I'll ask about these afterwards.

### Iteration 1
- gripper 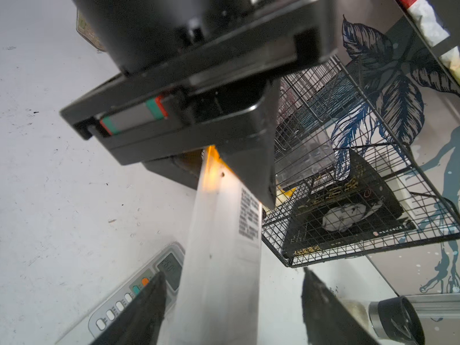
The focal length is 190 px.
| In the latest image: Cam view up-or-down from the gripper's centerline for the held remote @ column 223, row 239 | Up. |
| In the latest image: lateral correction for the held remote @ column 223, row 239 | 4 mm left. |

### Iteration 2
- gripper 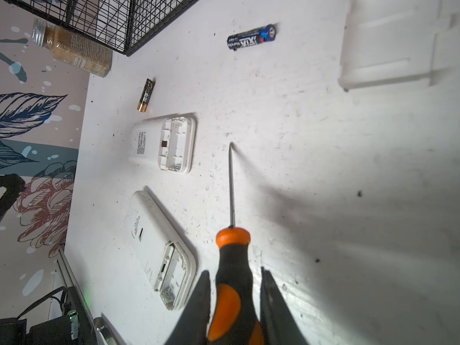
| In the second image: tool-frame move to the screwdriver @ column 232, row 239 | 1 mm left / 14 mm up / 11 mm forward. |
